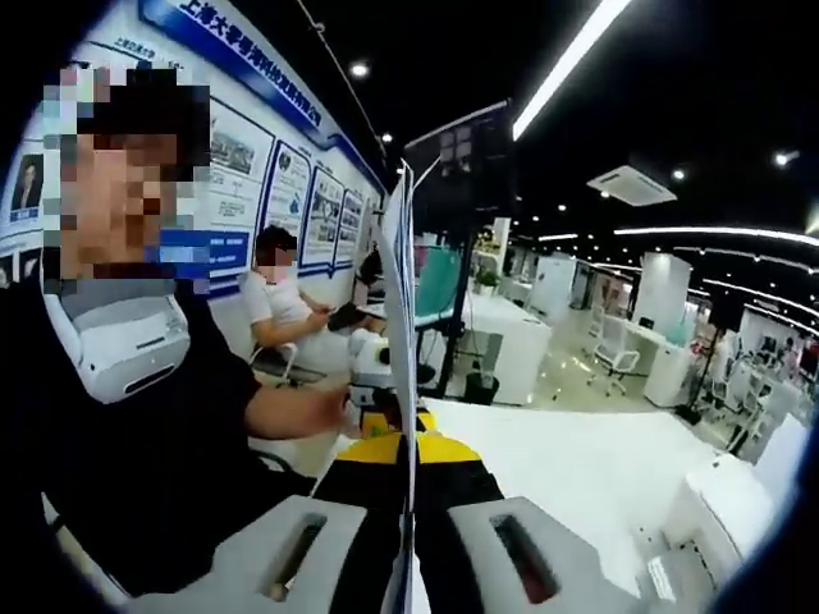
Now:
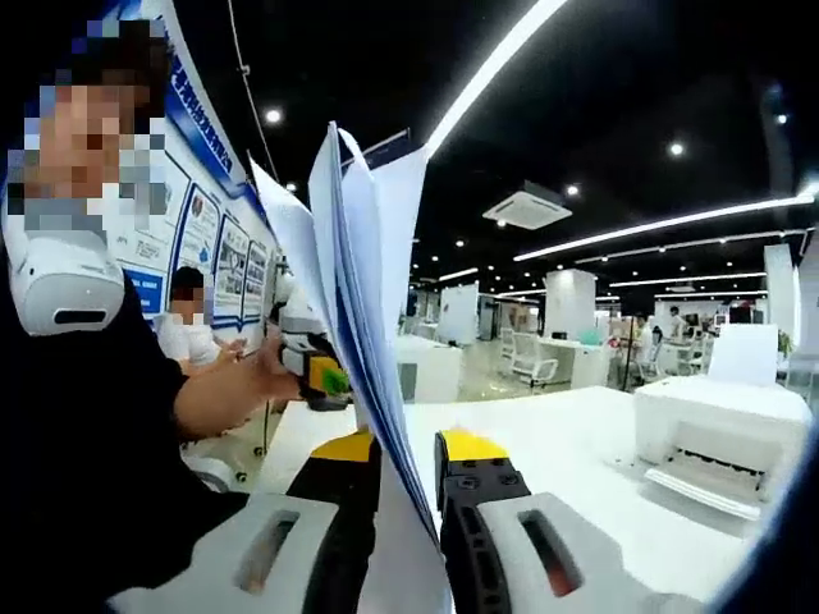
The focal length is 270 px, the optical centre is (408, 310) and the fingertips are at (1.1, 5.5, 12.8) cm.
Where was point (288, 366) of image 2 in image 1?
[348, 415]
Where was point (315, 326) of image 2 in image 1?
[382, 380]
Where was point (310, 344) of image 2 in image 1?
[372, 398]
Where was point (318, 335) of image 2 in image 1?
[385, 388]
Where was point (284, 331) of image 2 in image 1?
[351, 382]
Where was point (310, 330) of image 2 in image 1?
[375, 384]
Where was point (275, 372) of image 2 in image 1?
[337, 415]
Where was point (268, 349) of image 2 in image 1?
[335, 395]
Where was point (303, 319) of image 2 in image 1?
[369, 374]
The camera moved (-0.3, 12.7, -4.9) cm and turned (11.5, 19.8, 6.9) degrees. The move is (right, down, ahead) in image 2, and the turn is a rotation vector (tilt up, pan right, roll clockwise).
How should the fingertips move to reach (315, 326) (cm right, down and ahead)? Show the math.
Same point in image 1: (382, 380)
Lens distortion: small
Corrected for the turn = (382, 380) rotated by (-11.5, -19.8, -6.9) degrees = (288, 462)
Disparity in y = 462 - 326 = 136 px
Pixels from centre = 462 - 310 = 152 px
Depth = (focal length * move down - pixels from centre * move ahead) / disparity = (270 * 12.7 - 152 * (-4.9)) / 136 = (3429 - (-744.8)) / 136 = 4173.8 / 136 = 30.7 cm
Right of the camera ≈ -11.0 cm
Down from the camera ≈ 1.9 cm
From the fingertips = (right, down, depth) - fingertips = (-11.0, 1.9, 30.7) - (1.1, 5.5, 12.8) = (-12.1, -3.6, 17.9) cm
If I closed now, would that point be between the fingertips? no
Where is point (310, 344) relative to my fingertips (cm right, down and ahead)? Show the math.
Same point in image 1: (372, 398)
Lens distortion: small
Corrected for the turn = (372, 398) rotated by (-11.5, -19.8, -6.9) degrees = (276, 489)
Disparity in y = 489 - 344 = 145 px
Pixels from centre = 489 - 310 = 179 px
Depth = (focal length * move down - pixels from centre * move ahead) / disparity = (270 * 12.7 - 179 * (-4.9)) / 145 = (3429 - (-877.1)) / 145 = 4306.1 / 145 = 29.7 cm
Right of the camera ≈ -11.3 cm
Down from the camera ≈ 3.9 cm
From the fingertips = (right, down, depth) - fingertips = (-11.3, 3.9, 29.7) - (1.1, 5.5, 12.8) = (-12.4, -1.6, 16.9) cm
If I closed now, would that point be between the fingertips? no
